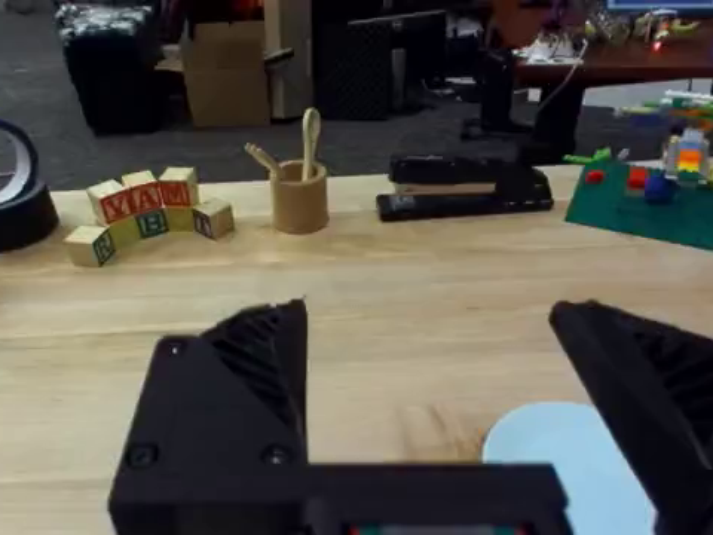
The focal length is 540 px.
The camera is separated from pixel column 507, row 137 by 2.9 meters.
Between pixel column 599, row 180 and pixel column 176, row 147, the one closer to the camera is pixel column 599, row 180.
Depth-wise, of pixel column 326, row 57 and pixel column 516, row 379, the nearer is pixel column 516, row 379.
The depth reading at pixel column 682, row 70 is 1.4 meters.
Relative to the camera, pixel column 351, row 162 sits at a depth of 2.8 meters.
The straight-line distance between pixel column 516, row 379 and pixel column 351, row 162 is 2.4 meters.
